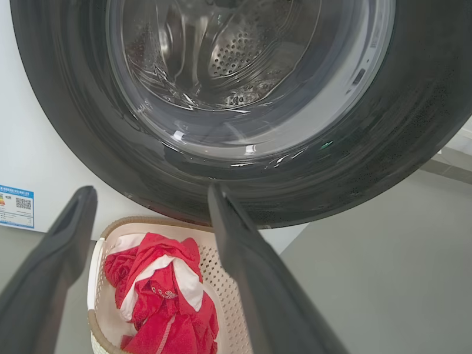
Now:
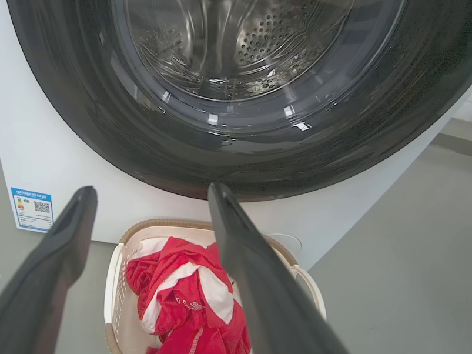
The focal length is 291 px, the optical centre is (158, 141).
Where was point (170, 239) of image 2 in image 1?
[148, 234]
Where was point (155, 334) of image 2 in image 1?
[131, 322]
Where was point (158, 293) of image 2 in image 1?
[136, 283]
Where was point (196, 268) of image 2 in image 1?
[171, 260]
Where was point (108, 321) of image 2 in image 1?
[91, 307]
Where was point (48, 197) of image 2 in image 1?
[31, 194]
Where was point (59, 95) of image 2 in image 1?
[53, 99]
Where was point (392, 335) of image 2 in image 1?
[338, 322]
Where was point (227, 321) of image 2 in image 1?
[197, 308]
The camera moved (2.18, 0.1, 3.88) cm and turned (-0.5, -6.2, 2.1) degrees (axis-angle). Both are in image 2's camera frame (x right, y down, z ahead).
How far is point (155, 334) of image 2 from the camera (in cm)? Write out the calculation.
In image 1: (131, 322)
Lens distortion: small
Corrected for the turn = (131, 322) rotated by (0.5, 6.2, -2.1) degrees = (169, 318)
Parallax in y = 318 − 334 = -16 px
Pixels from centre = 318 − 141 = 177 px
Depth = (focal length × move down − pixels from centre × move ahead) / parallax = (291 × 0.1 − 177 × 3.88) / (-16) = (29.1 − 686.76) / (-16) = -657.66 / (-16) = 41.1 cm
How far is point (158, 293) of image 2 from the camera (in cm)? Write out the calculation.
In image 1: (136, 283)
Lens distortion: small
Corrected for the turn = (136, 283) rotated by (0.5, 6.2, -2.1) degrees = (173, 280)
Parallax in x = 173 − 158 = 15 px
Pixels from centre = 173 − 158 = 15 px
Depth = (focal length × move right − pixels from centre × move ahead) / parallax = (291 × 2.18 − 15 × 3.88) / 15 = (634.38 − 58.2) / 15 = 576.18 / 15 = 38.4 cm
